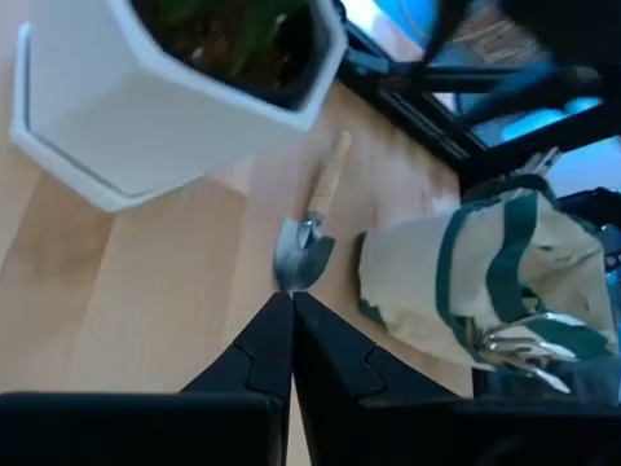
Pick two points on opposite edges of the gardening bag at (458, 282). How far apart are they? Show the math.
Physical size ≈ 21.1 cm
Opposite edges: (361, 298), (604, 259)
Size in the image = √((604 - 361)² + (298 - 259)²) = 246 px
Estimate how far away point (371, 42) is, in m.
0.474
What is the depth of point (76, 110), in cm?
18.1
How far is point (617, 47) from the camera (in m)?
0.166
